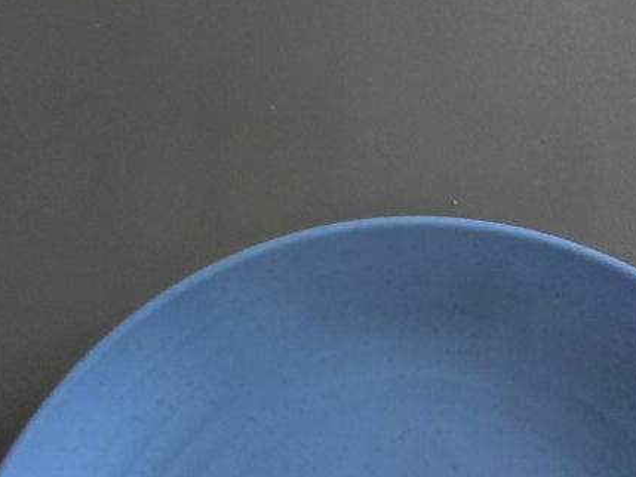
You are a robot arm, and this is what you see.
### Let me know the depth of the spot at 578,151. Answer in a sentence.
It's roughly 205 mm from the lens.

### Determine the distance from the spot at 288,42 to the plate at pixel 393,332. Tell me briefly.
Somewhere around 102 mm.

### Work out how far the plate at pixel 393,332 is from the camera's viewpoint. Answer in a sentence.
I'd estimate 187 mm.

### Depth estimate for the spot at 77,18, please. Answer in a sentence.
It's 236 mm away.

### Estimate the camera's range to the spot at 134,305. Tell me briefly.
210 mm.

